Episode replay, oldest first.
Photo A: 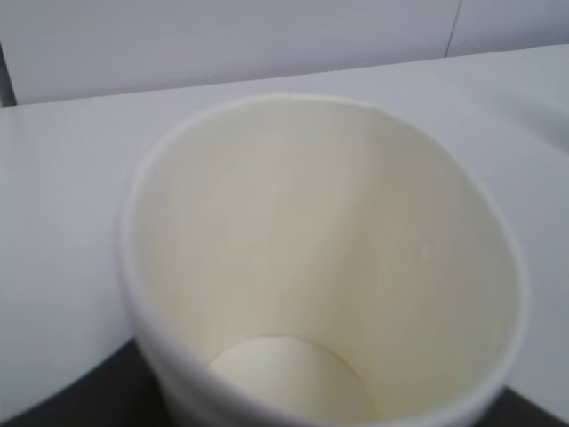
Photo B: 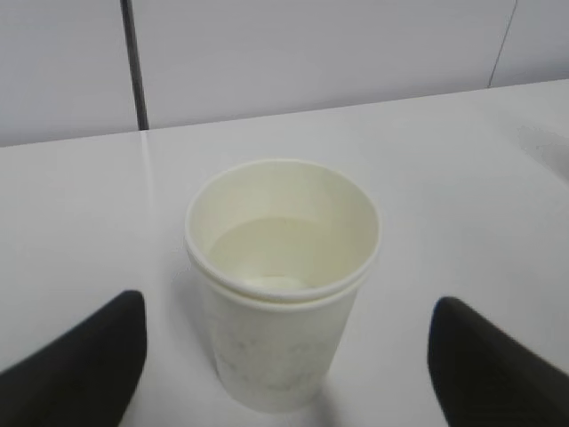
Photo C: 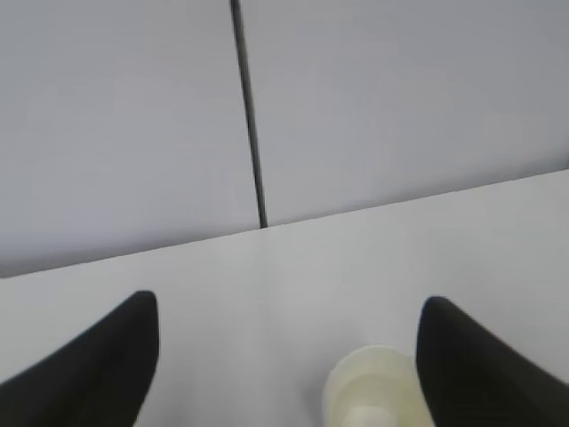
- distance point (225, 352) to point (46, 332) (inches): 6.5
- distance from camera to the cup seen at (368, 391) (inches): 12.0
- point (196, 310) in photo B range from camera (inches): 8.7
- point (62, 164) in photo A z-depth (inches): 8.8
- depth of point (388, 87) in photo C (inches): 16.0
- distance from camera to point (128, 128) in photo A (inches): 10.3
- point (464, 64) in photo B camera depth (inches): 18.9
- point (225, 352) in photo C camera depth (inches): 14.7
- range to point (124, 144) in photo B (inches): 13.8
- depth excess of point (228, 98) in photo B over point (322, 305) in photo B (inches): 10.2
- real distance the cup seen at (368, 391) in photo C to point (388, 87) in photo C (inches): 10.3
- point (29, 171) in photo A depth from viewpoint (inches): 8.5
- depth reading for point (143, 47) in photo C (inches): 13.3
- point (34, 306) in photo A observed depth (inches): 5.9
